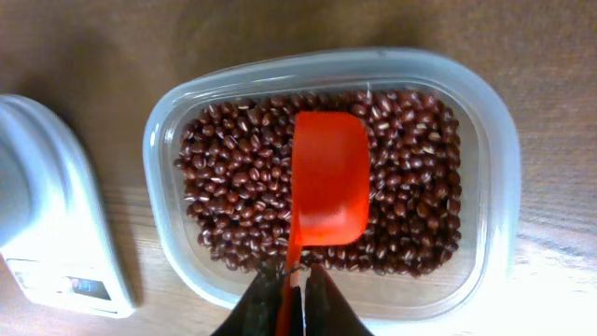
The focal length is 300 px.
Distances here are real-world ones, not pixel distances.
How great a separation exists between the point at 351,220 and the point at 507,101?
110 millimetres

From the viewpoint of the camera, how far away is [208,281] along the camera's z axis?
0.533 feet

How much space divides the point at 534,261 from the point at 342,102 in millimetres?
144

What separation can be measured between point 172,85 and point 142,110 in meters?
0.038

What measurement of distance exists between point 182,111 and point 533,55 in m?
0.173

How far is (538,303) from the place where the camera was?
0.174 m

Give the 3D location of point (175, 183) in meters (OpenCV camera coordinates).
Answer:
(-0.064, 0.009, 0.162)

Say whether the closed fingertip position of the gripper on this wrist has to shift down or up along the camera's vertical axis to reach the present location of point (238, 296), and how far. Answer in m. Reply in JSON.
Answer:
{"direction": "down", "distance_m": 0.032}

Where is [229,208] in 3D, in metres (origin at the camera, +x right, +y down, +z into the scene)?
(-0.035, 0.022, 0.161)

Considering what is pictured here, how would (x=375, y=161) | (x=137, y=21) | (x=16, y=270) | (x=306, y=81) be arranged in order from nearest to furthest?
(x=306, y=81)
(x=375, y=161)
(x=137, y=21)
(x=16, y=270)

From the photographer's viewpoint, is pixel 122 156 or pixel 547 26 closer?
pixel 547 26

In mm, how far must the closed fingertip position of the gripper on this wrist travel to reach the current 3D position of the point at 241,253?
77

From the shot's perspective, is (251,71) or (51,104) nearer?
(251,71)

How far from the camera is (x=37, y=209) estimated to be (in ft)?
0.845

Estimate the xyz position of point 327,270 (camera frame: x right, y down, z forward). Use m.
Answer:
(0.018, 0.056, 0.165)

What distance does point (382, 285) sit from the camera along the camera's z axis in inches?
5.81

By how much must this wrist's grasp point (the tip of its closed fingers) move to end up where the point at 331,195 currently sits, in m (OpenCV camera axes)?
(0.014, -0.024, 0.022)

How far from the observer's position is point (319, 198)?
11.7cm

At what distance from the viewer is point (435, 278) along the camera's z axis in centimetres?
14.0

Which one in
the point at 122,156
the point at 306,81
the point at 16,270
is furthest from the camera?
the point at 16,270

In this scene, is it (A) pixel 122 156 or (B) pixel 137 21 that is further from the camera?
(A) pixel 122 156

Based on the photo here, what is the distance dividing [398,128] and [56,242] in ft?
1.065

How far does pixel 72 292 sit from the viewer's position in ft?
1.018

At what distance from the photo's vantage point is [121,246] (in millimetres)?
292

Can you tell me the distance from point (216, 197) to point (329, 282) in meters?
0.099

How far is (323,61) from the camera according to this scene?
0.114 metres

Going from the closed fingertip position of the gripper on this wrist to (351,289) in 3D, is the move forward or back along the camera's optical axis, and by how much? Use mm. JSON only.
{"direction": "forward", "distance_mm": 54}
